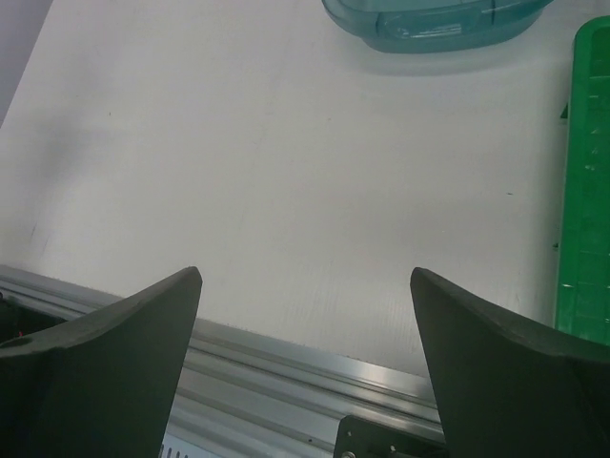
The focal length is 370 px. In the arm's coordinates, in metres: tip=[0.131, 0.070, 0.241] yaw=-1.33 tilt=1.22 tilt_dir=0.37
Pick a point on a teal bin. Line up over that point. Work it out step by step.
Teal bin: at (393, 26)
Where the gripper would land: (393, 318)
Offset right in the picture: about 0.031 m
Offset up in the picture: about 0.273 m
Picture right, in the arm's axes = (cos(yaw), sin(yaw)) = (cos(-1.33), sin(-1.33)) = (0.238, -0.971)
Picture up, in the arm's axes = (-sin(yaw), cos(yaw)) = (0.971, 0.238)
Move = offset right * picture right + offset up * picture up = 0.031 * (0.238, -0.971) + 0.273 * (0.971, 0.238) = (0.272, 0.035) m
New position = tip + move = (0.131, 0.070) + (0.272, 0.035) = (0.403, 0.105) m
Length of the move = sqrt(0.272^2 + 0.035^2) = 0.274 m
Already lined up (within 0.02 m)? 0.274 >= 0.02, so no
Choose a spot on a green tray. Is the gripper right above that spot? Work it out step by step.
Green tray: at (583, 288)
Where the gripper would land: (393, 318)
Offset right in the picture: about 0.154 m
Offset up in the picture: about 0.016 m
Picture right, in the arm's axes = (cos(yaw), sin(yaw)) = (cos(-1.33), sin(-1.33)) = (0.238, -0.971)
Picture up, in the arm's axes = (-sin(yaw), cos(yaw)) = (0.971, 0.238)
Move = offset right * picture right + offset up * picture up = 0.154 * (0.238, -0.971) + 0.016 * (0.971, 0.238) = (0.052, -0.146) m
New position = tip + move = (0.131, 0.070) + (0.052, -0.146) = (0.183, -0.076) m
Length of the move = sqrt(0.052^2 + (-0.146)^2) = 0.155 m
Lined up (within 0.02 m)? 0.155 >= 0.02, so no
